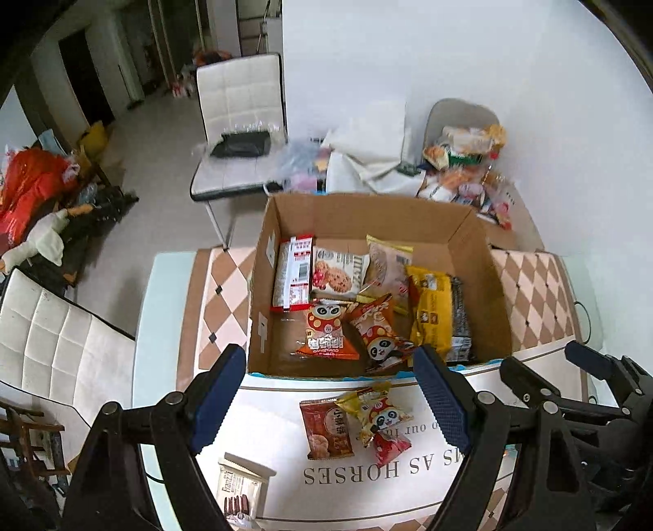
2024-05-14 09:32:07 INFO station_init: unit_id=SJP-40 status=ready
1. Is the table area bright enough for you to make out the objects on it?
Yes, the table area is well lit and the objects on it are clear.
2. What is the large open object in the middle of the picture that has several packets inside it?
A cardboard box
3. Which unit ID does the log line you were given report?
SJP-40
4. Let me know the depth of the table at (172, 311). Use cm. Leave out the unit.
37.5
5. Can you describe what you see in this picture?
Two black robot arms reach over a table holding an open cardboard box of snack packets, with more packets lying in front of it and white chairs around the room.
